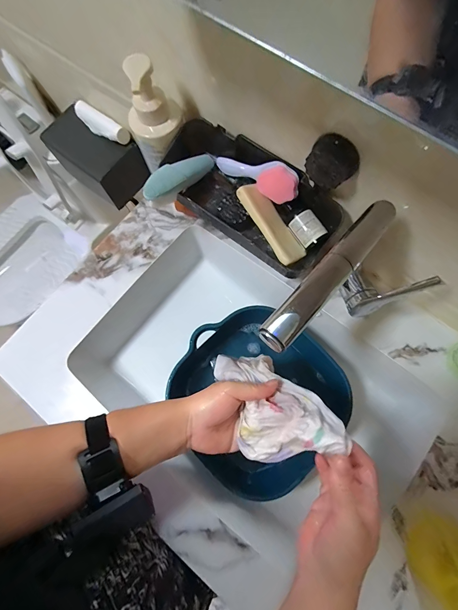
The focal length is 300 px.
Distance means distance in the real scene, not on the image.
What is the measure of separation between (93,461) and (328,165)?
39.2 cm

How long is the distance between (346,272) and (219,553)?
405mm

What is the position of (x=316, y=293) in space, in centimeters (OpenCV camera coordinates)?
(8.0, -1.1, 27.0)

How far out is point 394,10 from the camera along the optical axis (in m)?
0.392

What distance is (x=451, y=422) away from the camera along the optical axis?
1.395 ft

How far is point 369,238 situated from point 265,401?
21.0 cm

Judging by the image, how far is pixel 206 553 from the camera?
399 millimetres

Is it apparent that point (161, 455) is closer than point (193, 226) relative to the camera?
Yes

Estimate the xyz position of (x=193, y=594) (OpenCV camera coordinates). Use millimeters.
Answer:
(-45, 371, 379)

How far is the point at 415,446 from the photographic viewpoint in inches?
17.28

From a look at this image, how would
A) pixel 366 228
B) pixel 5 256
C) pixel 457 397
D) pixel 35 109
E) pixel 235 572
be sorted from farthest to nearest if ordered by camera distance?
pixel 5 256, pixel 35 109, pixel 457 397, pixel 235 572, pixel 366 228

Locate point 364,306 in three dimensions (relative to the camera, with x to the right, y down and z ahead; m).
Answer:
(0.185, 0.002, 0.403)

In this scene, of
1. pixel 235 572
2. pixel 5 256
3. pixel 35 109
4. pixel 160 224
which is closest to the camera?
pixel 235 572

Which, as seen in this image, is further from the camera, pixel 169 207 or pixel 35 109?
pixel 35 109

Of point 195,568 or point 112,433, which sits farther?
point 195,568

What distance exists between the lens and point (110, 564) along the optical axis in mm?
292

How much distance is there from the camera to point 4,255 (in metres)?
1.262

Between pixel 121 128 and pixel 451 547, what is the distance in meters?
0.901

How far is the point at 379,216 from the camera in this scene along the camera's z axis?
0.977ft

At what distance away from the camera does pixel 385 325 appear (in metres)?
0.468

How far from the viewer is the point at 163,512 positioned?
41.7cm

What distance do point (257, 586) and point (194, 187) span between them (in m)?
0.560

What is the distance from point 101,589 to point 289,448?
0.220 meters
